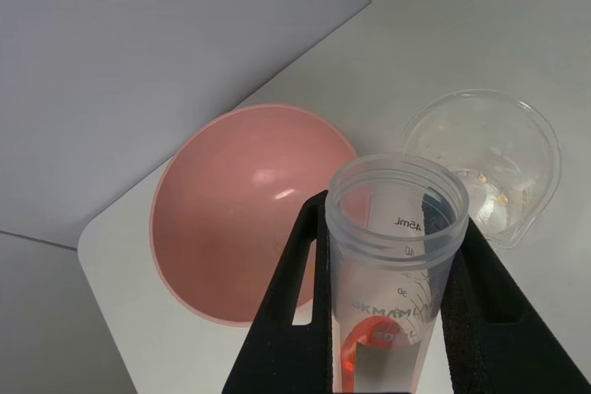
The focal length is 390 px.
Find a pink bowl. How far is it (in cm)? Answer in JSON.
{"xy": [261, 159], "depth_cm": 31.4}
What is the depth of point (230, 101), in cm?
36.4
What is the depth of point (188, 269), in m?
0.274
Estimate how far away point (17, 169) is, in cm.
28.9
